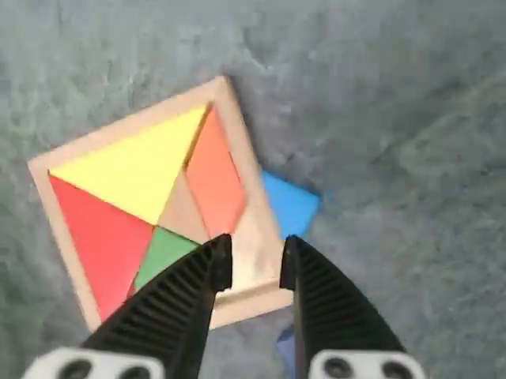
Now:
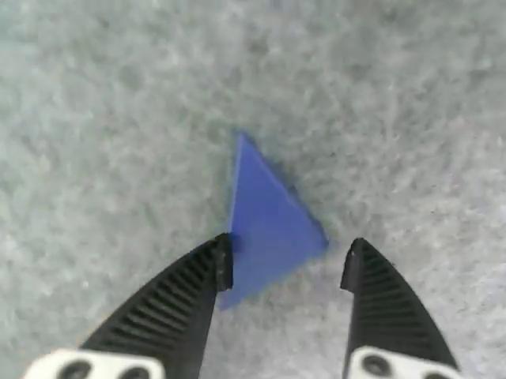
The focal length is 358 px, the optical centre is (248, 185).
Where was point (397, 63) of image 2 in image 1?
out of view
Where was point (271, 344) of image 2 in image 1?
out of view
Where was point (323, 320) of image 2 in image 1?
out of view
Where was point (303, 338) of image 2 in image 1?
out of view
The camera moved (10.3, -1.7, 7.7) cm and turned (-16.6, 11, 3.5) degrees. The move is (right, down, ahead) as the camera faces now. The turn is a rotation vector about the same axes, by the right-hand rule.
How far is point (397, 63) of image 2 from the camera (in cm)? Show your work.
In image 1: out of view, so can't triangulate
Depth by eye ≈ 10.5 cm
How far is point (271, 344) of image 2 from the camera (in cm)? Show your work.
In image 1: out of view, so can't triangulate
Depth by eye ≈ 14.9 cm
